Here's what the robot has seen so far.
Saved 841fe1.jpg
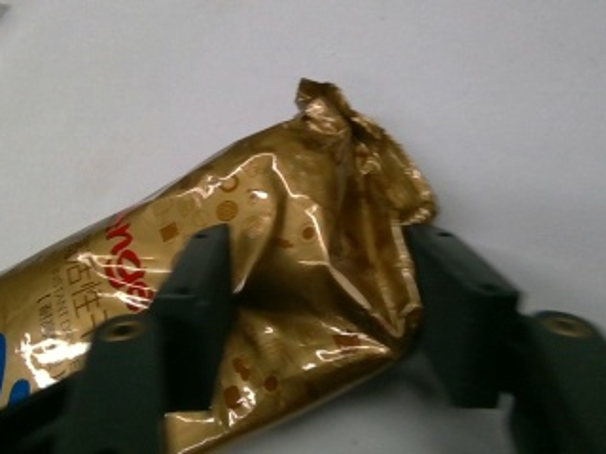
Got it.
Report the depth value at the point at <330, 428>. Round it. 11 centimeters
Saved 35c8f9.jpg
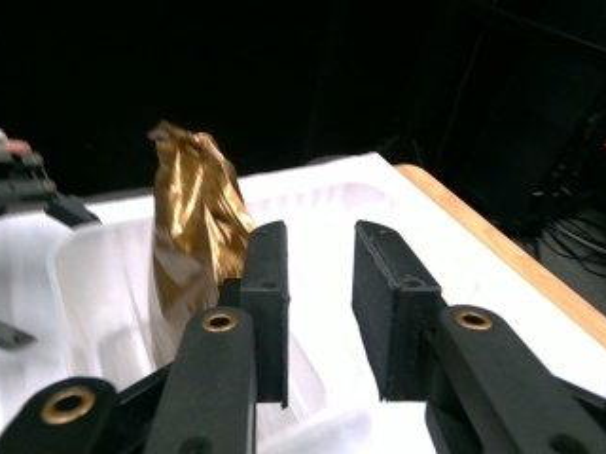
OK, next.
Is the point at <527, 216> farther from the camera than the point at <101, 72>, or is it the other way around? The point at <527, 216>
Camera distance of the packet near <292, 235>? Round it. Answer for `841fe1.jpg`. 9 centimeters
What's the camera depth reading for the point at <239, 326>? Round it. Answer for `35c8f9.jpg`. 7 centimeters
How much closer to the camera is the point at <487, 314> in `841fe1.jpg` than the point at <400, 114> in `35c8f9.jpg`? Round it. 134 centimeters
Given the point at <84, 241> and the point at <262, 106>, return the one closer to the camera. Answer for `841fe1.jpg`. The point at <84, 241>
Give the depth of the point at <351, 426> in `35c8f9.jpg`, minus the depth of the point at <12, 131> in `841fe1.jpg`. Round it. 4 centimeters
